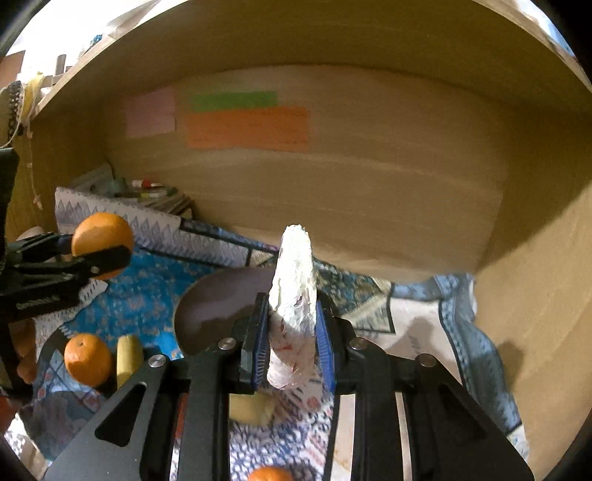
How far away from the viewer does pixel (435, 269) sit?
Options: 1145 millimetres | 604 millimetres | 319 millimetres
319 millimetres
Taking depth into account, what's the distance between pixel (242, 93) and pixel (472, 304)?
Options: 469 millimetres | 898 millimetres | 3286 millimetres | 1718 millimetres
469 millimetres
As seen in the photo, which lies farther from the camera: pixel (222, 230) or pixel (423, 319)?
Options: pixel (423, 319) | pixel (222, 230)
pixel (222, 230)
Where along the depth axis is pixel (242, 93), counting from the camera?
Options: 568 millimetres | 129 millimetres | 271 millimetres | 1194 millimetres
271 millimetres
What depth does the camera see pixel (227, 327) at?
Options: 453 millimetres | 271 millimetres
271 millimetres
